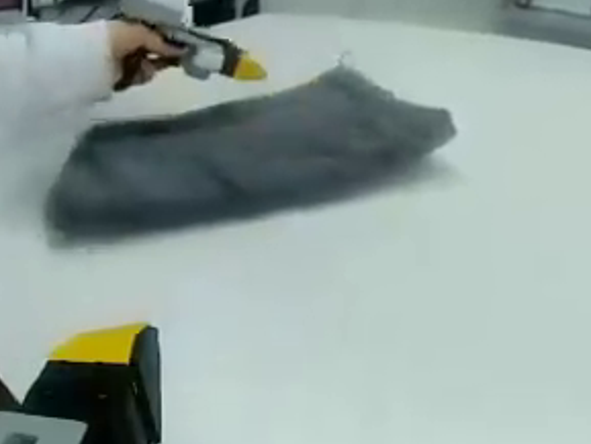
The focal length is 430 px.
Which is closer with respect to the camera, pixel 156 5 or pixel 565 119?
pixel 156 5

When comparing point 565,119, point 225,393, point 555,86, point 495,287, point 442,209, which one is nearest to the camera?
point 225,393

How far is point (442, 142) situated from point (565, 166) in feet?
0.497

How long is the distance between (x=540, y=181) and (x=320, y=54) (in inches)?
21.60

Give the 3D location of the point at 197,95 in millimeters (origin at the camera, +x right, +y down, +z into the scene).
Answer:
(-151, -181, 616)

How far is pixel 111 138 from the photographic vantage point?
43.7cm

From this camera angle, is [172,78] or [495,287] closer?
[495,287]

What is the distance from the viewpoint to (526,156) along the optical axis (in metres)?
0.417

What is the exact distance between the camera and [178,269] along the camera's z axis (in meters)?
0.306

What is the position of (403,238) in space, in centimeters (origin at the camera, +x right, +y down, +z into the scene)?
(8.1, 1.3, 32.1)

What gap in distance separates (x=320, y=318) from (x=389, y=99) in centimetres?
28.1

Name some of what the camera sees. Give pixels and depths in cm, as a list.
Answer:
- towel (246, 150): 39.9 cm

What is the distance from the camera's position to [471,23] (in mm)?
2368

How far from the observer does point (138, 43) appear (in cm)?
38.0

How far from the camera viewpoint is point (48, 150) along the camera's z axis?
18.99 inches

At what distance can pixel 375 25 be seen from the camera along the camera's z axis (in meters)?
1.061

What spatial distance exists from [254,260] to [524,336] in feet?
0.613

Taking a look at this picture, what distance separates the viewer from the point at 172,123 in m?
0.481
